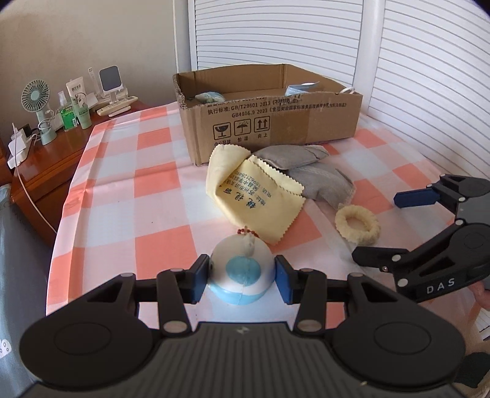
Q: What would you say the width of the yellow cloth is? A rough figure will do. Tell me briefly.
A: Roughly 0.10 meters.
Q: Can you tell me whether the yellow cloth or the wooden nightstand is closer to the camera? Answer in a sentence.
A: The nearer one is the yellow cloth.
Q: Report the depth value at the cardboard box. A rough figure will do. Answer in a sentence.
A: That's 0.25 meters.
